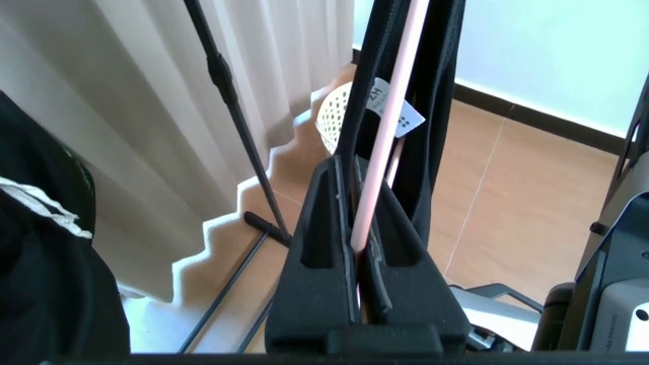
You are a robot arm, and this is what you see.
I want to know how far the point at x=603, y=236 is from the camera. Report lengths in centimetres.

30.1 cm

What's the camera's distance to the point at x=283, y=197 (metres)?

1.334 m

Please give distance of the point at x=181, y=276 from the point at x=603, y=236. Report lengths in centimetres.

121.2 cm

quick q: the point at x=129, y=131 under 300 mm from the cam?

no

